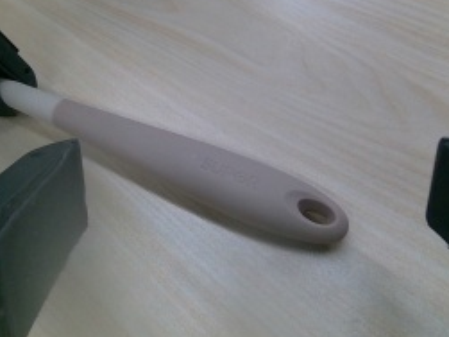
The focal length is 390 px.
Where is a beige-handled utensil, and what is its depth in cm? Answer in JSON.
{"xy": [201, 172], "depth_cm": 14.5}
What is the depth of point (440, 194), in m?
0.089
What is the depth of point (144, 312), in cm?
13.3
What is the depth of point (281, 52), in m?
0.194
